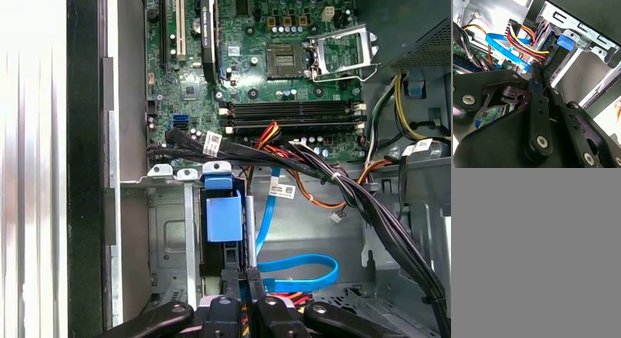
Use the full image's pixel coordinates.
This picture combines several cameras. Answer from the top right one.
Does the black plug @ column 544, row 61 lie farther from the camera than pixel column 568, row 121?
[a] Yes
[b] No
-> [a] Yes
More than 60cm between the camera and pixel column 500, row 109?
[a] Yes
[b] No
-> [b] No
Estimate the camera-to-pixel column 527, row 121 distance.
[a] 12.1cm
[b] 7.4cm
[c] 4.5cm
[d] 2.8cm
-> [b] 7.4cm
